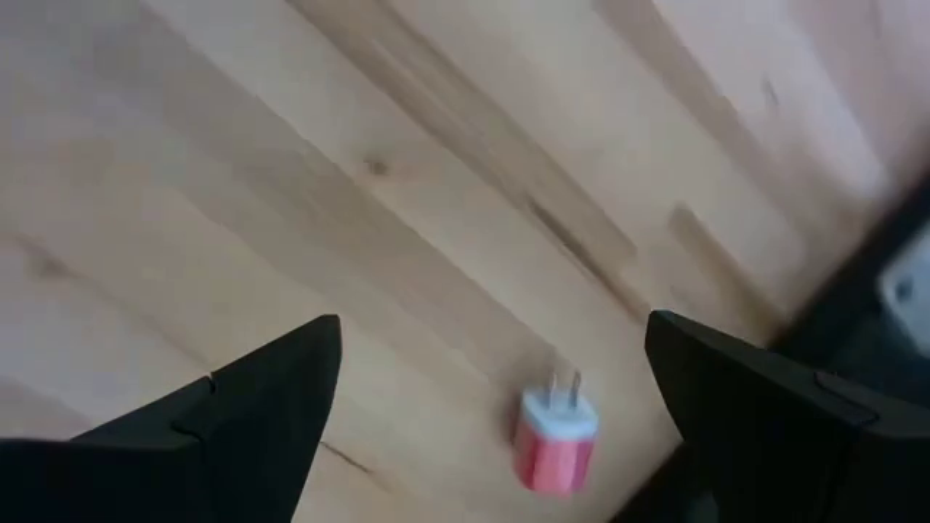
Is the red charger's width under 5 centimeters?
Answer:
yep
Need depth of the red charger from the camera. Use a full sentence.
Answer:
The image puts the red charger at a depth of 19.4 centimeters.
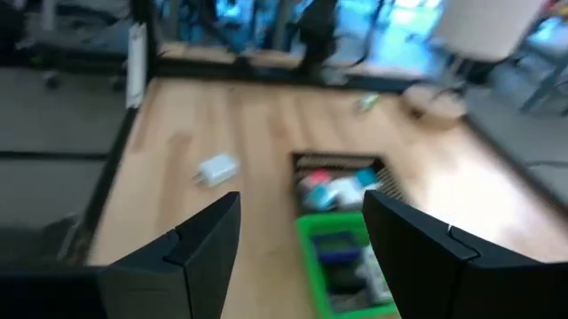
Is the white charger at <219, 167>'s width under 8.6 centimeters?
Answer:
yep
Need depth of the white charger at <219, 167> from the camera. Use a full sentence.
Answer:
The image puts the white charger at <219, 167> at a depth of 41.7 centimeters.
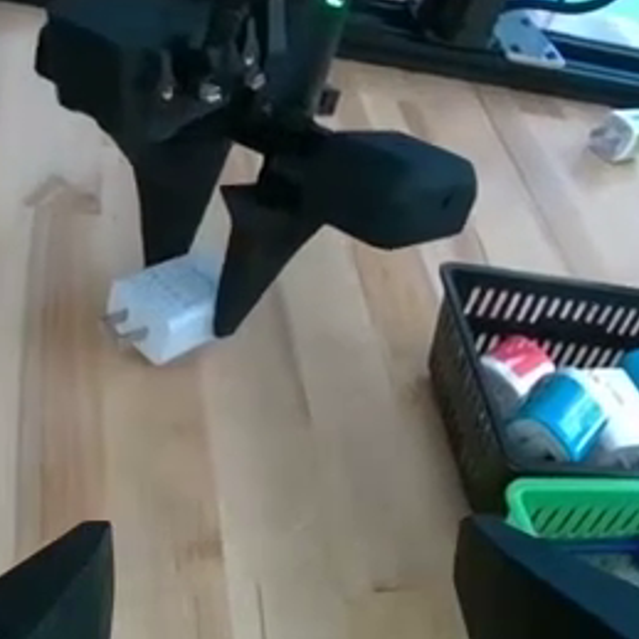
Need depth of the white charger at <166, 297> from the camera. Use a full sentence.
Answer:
The image puts the white charger at <166, 297> at a depth of 33.9 centimeters.
